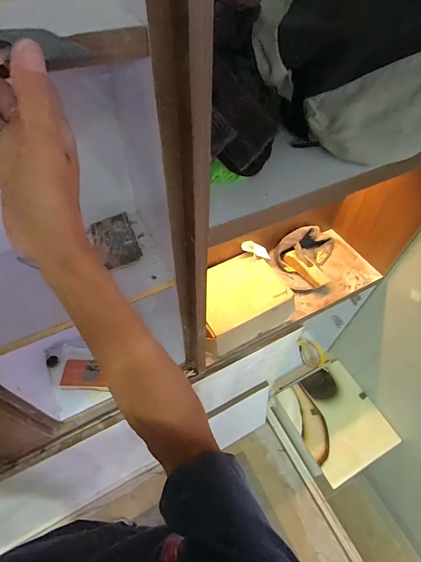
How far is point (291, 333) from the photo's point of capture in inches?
36.14

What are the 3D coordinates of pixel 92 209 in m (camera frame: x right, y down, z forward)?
(-0.229, -0.139, 0.596)

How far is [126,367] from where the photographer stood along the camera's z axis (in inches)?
11.13

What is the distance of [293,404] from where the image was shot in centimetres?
136.9

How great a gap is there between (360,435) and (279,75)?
1.389m

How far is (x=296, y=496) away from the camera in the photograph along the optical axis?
1285mm

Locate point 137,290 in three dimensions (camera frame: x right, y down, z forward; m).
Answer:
(-0.127, 0.017, 0.532)

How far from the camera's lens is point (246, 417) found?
1.350m

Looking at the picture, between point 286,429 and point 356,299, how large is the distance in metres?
0.665

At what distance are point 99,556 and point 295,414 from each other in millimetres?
1119

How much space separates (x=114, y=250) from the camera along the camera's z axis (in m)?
0.568

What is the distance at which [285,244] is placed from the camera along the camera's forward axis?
1006mm

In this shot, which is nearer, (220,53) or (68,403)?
(220,53)

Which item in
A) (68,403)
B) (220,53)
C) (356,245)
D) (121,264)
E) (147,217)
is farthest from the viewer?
(356,245)

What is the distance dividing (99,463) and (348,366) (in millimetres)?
1131

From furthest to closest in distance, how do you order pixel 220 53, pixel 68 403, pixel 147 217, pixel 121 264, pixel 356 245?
pixel 356 245, pixel 68 403, pixel 147 217, pixel 121 264, pixel 220 53

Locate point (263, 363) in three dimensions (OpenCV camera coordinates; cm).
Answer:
(17.3, 27.2, 100.9)

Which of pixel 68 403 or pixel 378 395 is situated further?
pixel 378 395

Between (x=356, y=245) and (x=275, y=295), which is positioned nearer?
(x=275, y=295)

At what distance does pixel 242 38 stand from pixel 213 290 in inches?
22.90

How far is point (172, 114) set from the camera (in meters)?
0.316

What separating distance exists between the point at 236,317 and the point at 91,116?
22.11 inches

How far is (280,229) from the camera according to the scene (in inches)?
38.82
